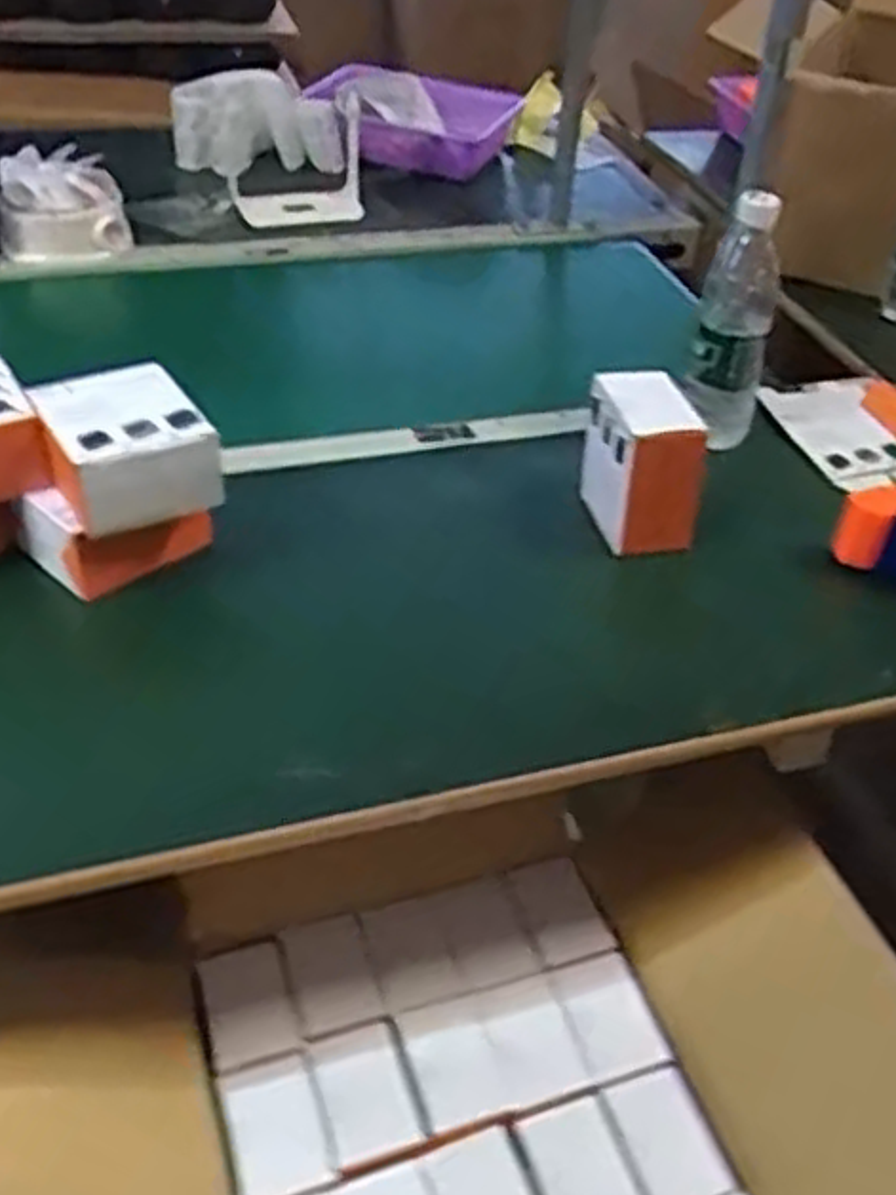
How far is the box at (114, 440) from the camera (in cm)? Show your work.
Opposite edges: (52, 470), (216, 428)
Physical size ≈ 12.1 cm
Apparent size = √((216 − 52)² + (470 − 428)²) = 169 px
Focal length ≈ 1170 px
Distance = focal length × physical size / apparent size = 1170 × 12.1 / 169 = 83.8 cm
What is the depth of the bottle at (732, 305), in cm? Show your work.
Opposite edges: (763, 191), (710, 450)
Physical size ≈ 24.1 cm
Apparent size = √((763 − 710)² + (450 − 191)²) = 264 px
Distance = focal length × physical size / apparent size = 1170 × 24.1 / 264 = 106.8 cm
